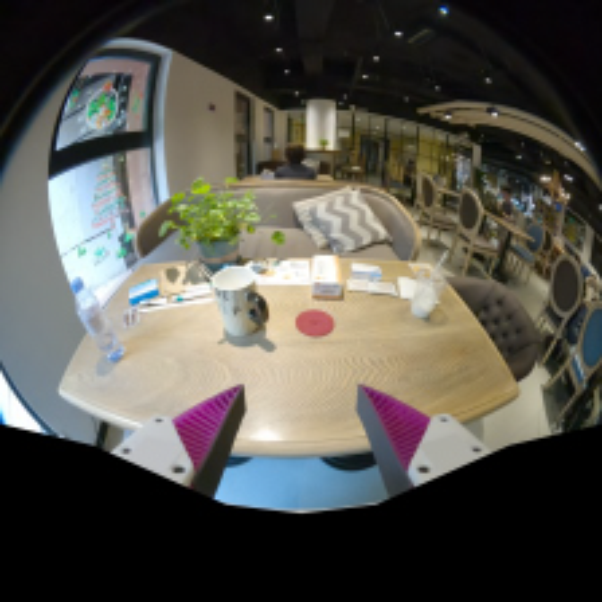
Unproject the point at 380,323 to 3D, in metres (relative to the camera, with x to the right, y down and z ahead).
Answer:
(0.187, 0.058, 0.543)

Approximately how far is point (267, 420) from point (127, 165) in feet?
6.22

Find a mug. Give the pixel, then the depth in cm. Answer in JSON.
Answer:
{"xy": [240, 302], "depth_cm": 44.2}

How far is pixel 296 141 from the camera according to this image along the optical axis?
531.1 cm

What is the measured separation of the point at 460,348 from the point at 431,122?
670.1 centimetres

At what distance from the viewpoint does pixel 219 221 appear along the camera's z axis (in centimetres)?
59.9

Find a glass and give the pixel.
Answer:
(425, 296)

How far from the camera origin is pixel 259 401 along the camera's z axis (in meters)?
0.38

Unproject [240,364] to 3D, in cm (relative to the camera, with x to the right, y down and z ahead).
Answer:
(-12.2, 12.7, 44.1)

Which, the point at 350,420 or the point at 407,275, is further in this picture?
the point at 407,275

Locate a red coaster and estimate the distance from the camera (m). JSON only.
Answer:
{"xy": [315, 323], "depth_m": 0.541}

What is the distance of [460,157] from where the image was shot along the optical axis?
4560mm

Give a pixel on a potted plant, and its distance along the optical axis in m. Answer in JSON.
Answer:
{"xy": [213, 221], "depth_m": 0.603}

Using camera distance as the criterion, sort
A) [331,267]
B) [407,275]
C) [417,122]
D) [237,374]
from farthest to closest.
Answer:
1. [417,122]
2. [407,275]
3. [331,267]
4. [237,374]

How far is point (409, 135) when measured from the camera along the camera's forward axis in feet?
15.24

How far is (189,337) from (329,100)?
5667 mm

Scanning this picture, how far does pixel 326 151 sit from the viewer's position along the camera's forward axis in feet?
13.32

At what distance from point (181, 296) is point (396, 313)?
58.7 cm

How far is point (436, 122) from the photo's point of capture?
3.96 metres

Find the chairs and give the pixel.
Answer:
[538, 237]

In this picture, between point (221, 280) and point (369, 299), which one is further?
point (369, 299)

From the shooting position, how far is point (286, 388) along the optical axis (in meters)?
0.40
